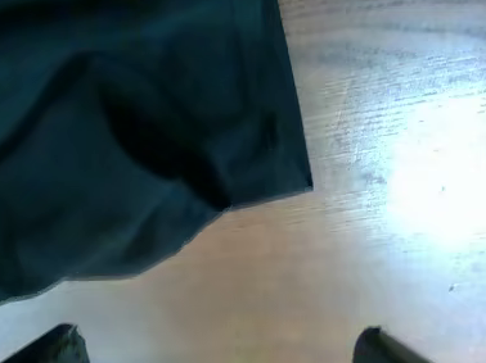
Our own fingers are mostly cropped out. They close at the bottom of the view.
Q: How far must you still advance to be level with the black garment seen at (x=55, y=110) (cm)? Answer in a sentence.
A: Depth-wise, along the approach, the black garment seen at (x=55, y=110) lies in front of the fingers by 10.8 cm.
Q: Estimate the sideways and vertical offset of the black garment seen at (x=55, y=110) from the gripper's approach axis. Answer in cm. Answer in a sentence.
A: The sideways and vertical offset from the gripper's axis to the black garment seen at (x=55, y=110) is 7.2 cm to the left and 2.9 cm up.
